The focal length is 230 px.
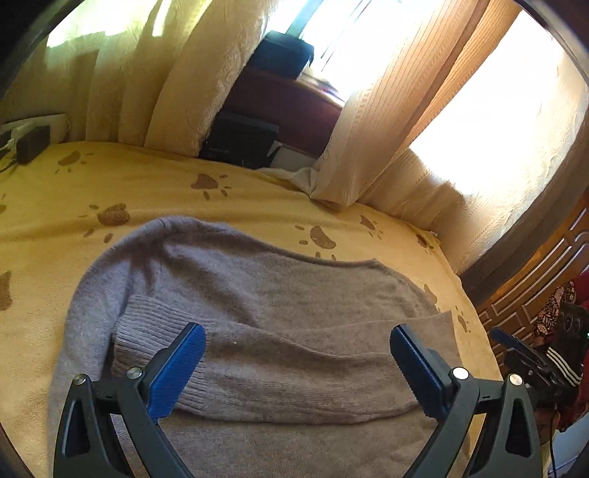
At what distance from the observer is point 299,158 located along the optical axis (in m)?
0.364

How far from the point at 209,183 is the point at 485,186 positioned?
660mm

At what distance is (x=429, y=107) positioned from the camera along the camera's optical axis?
245 mm

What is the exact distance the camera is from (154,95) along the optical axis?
18.9cm

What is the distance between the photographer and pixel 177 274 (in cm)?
16.6

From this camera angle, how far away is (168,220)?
16.7cm

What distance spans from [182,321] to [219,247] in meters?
0.083

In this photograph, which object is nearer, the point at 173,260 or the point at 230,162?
the point at 173,260

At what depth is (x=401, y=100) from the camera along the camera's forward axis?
0.238 metres

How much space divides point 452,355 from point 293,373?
25.5 cm

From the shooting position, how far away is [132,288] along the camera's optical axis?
0.133 m

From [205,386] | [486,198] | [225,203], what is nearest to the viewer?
[205,386]

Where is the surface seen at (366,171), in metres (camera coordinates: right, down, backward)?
(0.117, -0.145, -0.347)

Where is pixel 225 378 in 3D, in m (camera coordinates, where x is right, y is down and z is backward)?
(-0.049, 0.083, -0.135)

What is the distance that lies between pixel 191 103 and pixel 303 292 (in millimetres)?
266

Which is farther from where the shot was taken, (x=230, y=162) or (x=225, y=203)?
(x=230, y=162)

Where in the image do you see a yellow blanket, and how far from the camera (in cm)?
(110, 184), 19.2 cm

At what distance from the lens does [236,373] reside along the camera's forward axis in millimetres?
142

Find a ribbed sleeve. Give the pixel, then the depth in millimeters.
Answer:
(228, 368), 142 millimeters
